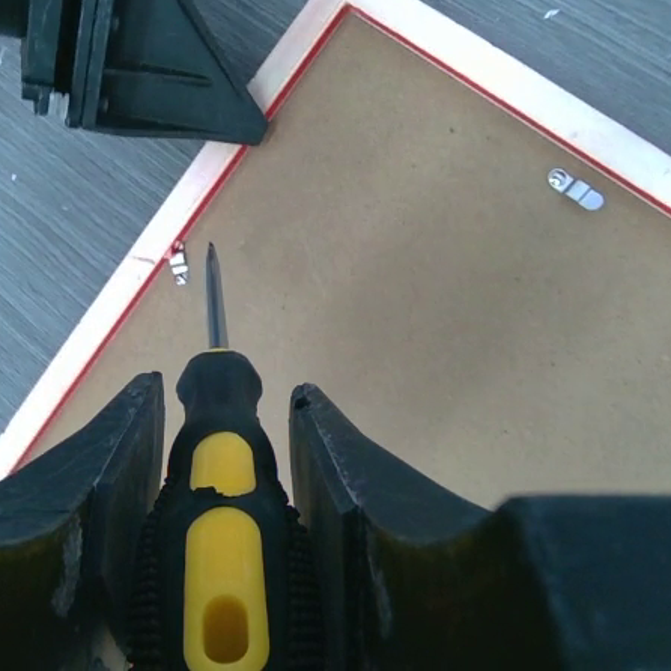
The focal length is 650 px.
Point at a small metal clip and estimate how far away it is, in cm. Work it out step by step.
Position in the image: (573, 188)
Edge pixels: (549, 172), (601, 206)
Span in the image = √((601 − 549)² + (206 − 172)²) = 62 px
True span ≈ 2.4 cm
Distance = focal length × true span ÷ span in the image = 650 × 2.4 ÷ 62 = 25.2 cm
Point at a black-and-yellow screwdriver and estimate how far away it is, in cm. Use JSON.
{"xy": [223, 614], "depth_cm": 9.3}
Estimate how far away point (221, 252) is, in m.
0.303
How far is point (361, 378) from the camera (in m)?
0.282
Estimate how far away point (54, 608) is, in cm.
6.3
